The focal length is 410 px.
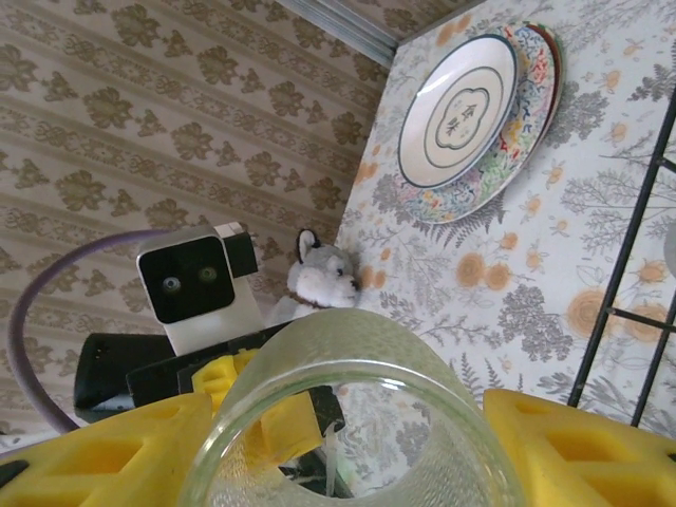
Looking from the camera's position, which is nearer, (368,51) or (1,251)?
(1,251)

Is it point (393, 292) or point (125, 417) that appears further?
point (393, 292)

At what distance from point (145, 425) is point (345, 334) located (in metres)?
0.041

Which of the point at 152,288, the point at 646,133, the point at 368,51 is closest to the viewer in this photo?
the point at 152,288

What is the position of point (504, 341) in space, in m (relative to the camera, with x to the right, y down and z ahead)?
(0.160, 0.087, 0.402)

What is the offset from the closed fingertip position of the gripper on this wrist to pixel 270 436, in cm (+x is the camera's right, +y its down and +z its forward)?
(-2.6, 3.0, 5.3)

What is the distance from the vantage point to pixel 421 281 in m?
0.535

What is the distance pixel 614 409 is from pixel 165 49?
777mm

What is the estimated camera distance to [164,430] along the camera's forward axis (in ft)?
0.235

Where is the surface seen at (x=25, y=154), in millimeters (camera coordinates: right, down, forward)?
(-482, -150, 623)

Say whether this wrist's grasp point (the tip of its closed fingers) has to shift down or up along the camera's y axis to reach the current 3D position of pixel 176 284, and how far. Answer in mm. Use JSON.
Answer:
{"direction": "up", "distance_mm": 20}

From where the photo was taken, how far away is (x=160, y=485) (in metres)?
0.065

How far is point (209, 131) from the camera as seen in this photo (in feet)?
2.407

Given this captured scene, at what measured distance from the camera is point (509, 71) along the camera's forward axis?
456 mm

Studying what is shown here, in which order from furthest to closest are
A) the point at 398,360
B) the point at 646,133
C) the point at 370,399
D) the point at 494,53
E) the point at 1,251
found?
the point at 1,251, the point at 370,399, the point at 494,53, the point at 646,133, the point at 398,360

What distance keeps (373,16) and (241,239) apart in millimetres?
723

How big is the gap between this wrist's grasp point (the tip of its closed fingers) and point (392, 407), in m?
0.454

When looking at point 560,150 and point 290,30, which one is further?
point 290,30

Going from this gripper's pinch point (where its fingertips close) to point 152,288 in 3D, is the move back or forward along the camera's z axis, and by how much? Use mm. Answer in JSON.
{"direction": "forward", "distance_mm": 109}

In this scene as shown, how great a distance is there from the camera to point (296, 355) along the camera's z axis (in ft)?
0.257

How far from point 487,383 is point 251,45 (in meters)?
0.682

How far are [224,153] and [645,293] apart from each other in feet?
2.170

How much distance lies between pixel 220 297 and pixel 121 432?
14.9 cm

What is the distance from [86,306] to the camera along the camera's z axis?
2.259ft

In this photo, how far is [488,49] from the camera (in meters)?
0.495

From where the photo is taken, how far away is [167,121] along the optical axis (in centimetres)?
70.3

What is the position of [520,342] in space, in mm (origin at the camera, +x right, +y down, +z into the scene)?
(169, 84, 386)
